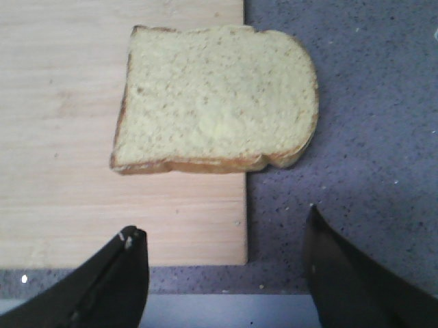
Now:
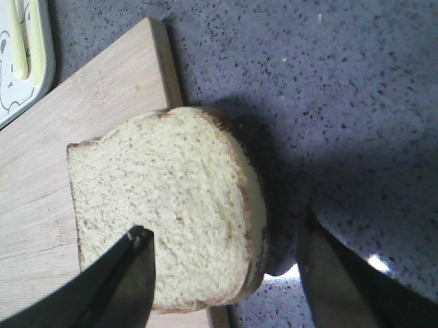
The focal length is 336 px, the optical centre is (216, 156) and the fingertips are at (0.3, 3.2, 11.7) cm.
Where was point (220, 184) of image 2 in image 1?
[299, 84]
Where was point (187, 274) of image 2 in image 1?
[255, 137]
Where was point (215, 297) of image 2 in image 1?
[279, 153]
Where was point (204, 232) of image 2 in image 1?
[277, 112]
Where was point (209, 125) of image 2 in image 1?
[299, 47]
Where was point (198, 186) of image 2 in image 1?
[278, 82]
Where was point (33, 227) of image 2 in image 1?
[13, 95]
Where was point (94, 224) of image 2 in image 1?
[153, 92]
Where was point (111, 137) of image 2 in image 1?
[199, 32]
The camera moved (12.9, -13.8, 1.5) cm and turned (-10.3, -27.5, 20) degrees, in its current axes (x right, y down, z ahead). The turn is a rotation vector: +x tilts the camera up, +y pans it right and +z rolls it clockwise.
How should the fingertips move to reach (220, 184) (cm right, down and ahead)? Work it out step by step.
Same point in image 1: (299, 84)
Lens distortion: small
Corrected for the turn = (299, 84) rotated by (10.3, 27.5, -20) degrees = (465, -81)
Parallax in y = -81 − 184 = -265 px
Pixels from centre = -81 − 156 = -237 px
Depth = (focal length × move down − pixels from centre × move ahead) ÷ parallax = (336 × (-13.8) − (-237) × 1.5) ÷ (-265) = (-4636.8 − (-355.5)) ÷ (-265) = -4281.3 ÷ (-265) = 16.2 cm
Right of the camera = (x − centre x) × depth ÷ focal length = (220 − 216) × 16.2 ÷ 336 = 0.2 cm
Down from the camera = (y − centre y) × depth ÷ focal length = (184 − 156) × 16.2 ÷ 336 = 1.3 cm
Offset = (right, down, depth) − fingertips = (0.2, 1.3, 16.2) − (0.3, 3.2, 11.7) = (-0.1, -1.9, 4.5) cm
Between the fingers? no
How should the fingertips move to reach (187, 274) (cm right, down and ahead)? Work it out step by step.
Same point in image 1: (255, 137)
Lens distortion: small
Corrected for the turn = (255, 137) rotated by (10.3, 27.5, -20) degrees = (421, 17)
Parallax in y = 17 − 274 = -257 px
Pixels from centre = 17 − 156 = -139 px
Depth = (focal length × move down − pixels from centre × move ahead) ÷ parallax = (336 × (-13.8) − (-139) × 1.5) ÷ (-257) = (-4636.8 − (-208.5)) ÷ (-257) = -4428.3 ÷ (-257) = 17.2 cm
Right of the camera = (x − centre x) × depth ÷ focal length = (187 − 216) × 17.2 ÷ 336 = -1.5 cm
Down from the camera = (y − centre y) × depth ÷ focal length = (274 − 156) × 17.2 ÷ 336 = 6.0 cm
Offset = (right, down, depth) − fingertips = (-1.5, 6.0, 17.2) − (0.3, 3.2, 11.7) = (-1.8, 2.8, 5.5) cm
Between the fingers? no
